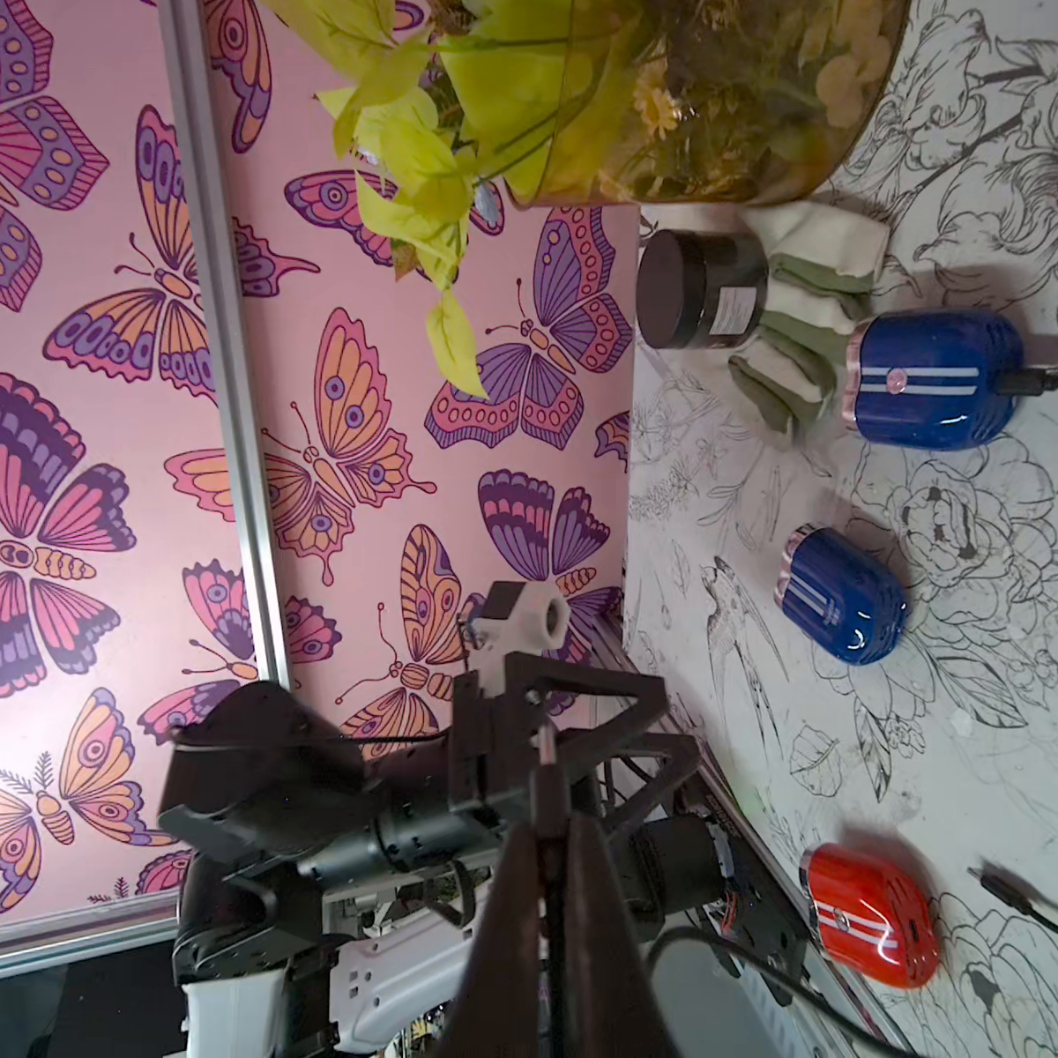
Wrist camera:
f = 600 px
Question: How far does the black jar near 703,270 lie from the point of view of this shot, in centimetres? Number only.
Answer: 36.0

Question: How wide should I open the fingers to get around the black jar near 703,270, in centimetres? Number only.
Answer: 8.2

